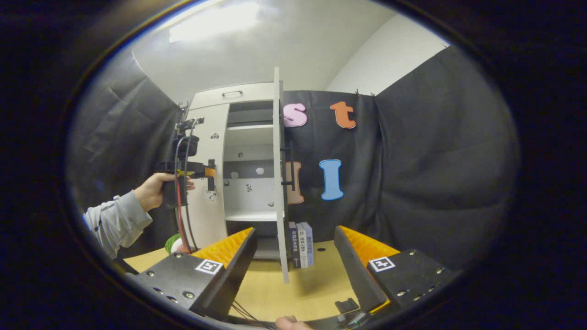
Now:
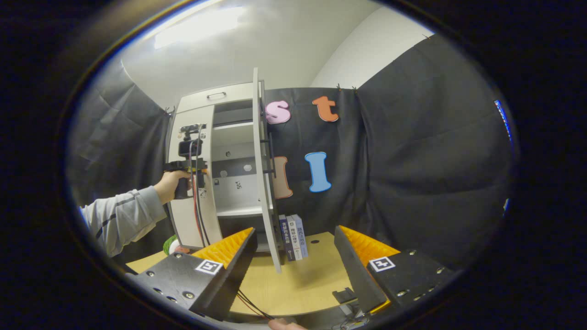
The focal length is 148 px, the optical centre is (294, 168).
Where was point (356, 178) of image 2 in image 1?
[369, 188]
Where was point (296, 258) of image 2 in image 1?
[302, 266]
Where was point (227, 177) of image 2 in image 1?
[238, 179]
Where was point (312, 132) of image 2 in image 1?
[328, 138]
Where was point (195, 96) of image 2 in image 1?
[209, 92]
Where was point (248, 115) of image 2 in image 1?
[265, 116]
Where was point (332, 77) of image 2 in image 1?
[350, 82]
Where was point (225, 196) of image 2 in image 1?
[235, 199]
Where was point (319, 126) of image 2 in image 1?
[336, 132]
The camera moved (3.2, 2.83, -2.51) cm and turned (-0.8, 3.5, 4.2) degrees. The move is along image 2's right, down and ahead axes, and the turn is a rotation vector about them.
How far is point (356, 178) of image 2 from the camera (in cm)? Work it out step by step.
In image 1: (369, 188)
Lens distortion: too large to triangulate
Estimated depth ≈ 106.1 cm
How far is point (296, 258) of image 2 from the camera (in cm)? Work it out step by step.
In image 1: (302, 266)
Lens distortion: too large to triangulate
Estimated depth ≈ 63.9 cm
